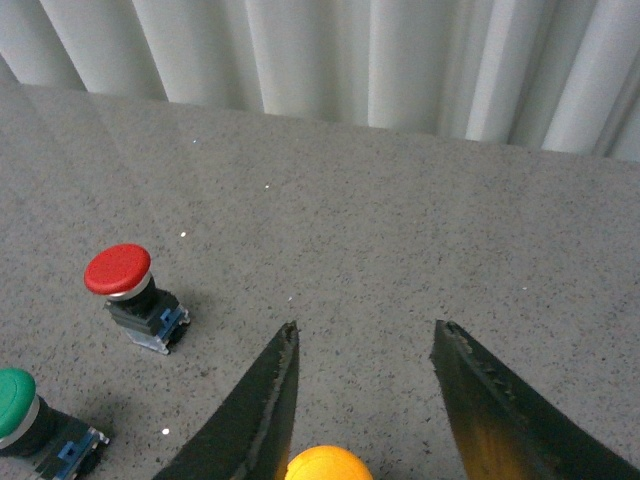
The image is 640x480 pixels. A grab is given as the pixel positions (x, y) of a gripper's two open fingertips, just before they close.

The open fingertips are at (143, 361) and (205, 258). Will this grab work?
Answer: No

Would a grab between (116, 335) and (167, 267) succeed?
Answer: Yes

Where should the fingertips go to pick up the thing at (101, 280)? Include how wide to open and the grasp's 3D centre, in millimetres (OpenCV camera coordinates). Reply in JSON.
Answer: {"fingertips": [[87, 321], [176, 270]], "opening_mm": 61, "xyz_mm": [-122, 33, 260]}

